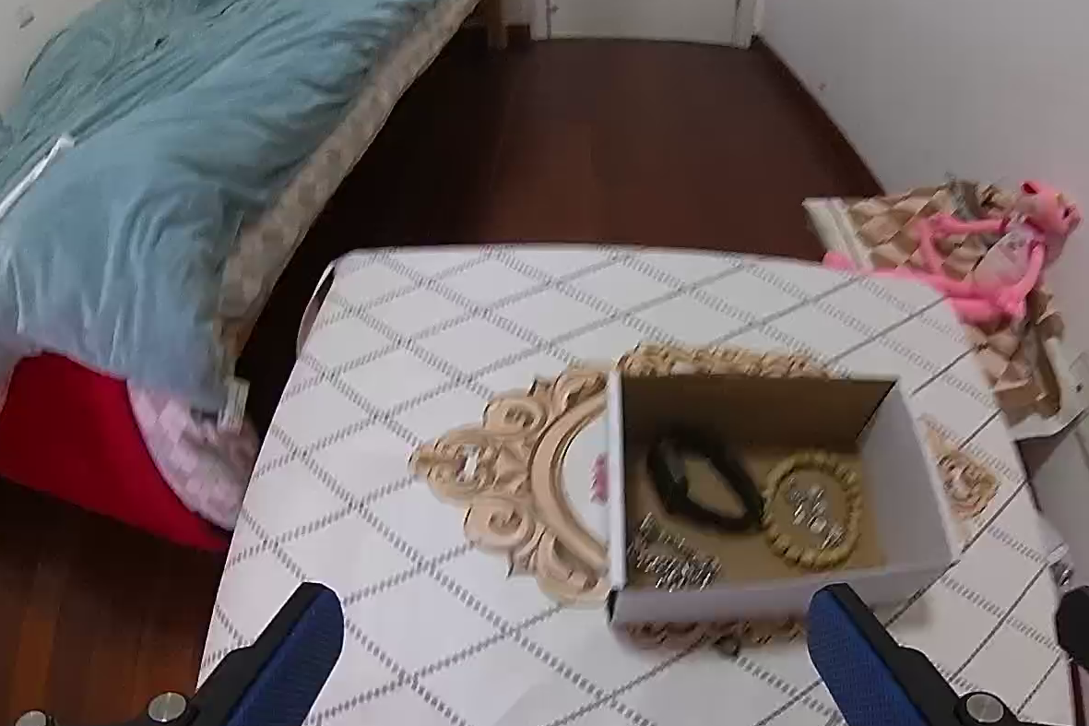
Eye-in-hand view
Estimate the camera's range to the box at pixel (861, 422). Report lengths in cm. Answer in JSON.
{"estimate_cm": 33.6}
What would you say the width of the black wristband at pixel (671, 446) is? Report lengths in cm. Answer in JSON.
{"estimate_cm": 7.3}
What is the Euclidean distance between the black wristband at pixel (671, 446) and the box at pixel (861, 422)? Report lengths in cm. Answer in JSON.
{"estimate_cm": 12.8}
